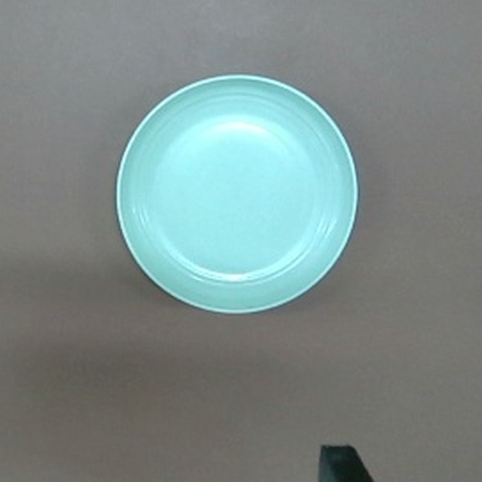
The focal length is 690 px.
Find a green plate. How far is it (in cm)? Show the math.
Location: (238, 195)
Edges: (151, 279), (322, 109)
Size in the image = √((322 - 151)² + (279 - 109)²) = 241 px
Real size ≈ 19.8 cm
Distance = focal length × real size / size in the image = 690 × 19.8 / 241 = 56.7 cm
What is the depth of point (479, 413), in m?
0.614
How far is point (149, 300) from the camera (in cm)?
60.3
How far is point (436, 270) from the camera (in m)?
0.599
